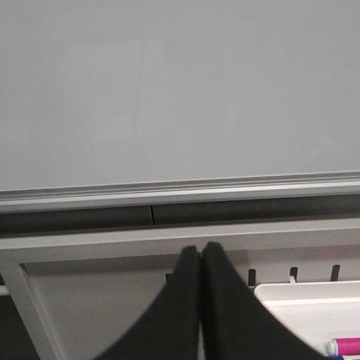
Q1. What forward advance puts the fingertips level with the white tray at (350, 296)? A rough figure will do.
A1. 21 centimeters

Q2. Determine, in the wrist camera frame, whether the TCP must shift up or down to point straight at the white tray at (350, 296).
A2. down

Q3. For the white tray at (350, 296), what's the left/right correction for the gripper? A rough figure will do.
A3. right 15 centimeters

